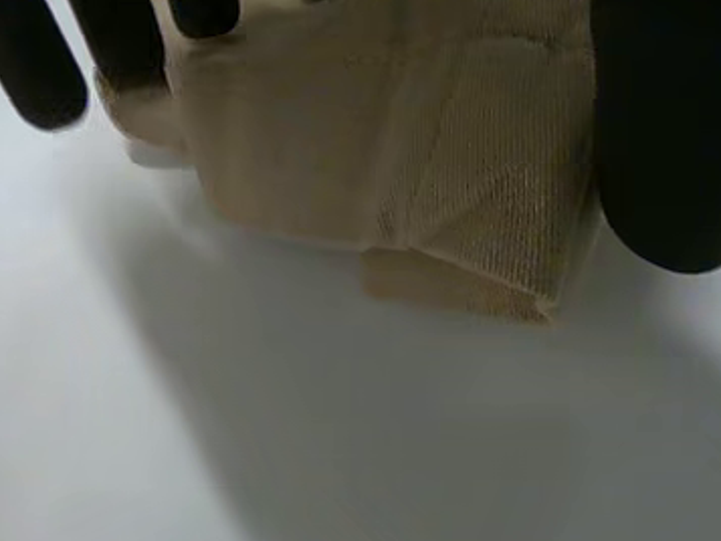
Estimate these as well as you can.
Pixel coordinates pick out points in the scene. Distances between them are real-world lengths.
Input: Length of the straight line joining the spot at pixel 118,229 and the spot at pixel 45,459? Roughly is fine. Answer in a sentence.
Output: A straight line from the spot at pixel 118,229 to the spot at pixel 45,459 would be 62 mm long.
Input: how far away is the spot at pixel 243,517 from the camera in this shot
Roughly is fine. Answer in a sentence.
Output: Relative to the camera, the spot at pixel 243,517 sits at a depth of 143 mm.
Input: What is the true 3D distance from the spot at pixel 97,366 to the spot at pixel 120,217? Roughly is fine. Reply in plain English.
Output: Straight-line distance, the spot at pixel 97,366 to the spot at pixel 120,217: 46 mm.
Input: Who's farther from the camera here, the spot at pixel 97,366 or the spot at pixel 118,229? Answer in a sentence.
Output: In this photo, of the spot at pixel 97,366 and the spot at pixel 118,229, the more distant one is the spot at pixel 118,229.
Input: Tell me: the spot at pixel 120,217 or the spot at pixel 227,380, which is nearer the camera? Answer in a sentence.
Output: Looking at the spot at pixel 120,217 and the spot at pixel 227,380, the camera sits closer to the spot at pixel 227,380.
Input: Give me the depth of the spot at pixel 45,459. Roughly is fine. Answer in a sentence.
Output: The camera sees the spot at pixel 45,459 at a depth of 164 mm.
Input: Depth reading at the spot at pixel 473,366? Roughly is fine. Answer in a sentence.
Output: The distance from the camera to the spot at pixel 473,366 is 146 mm.
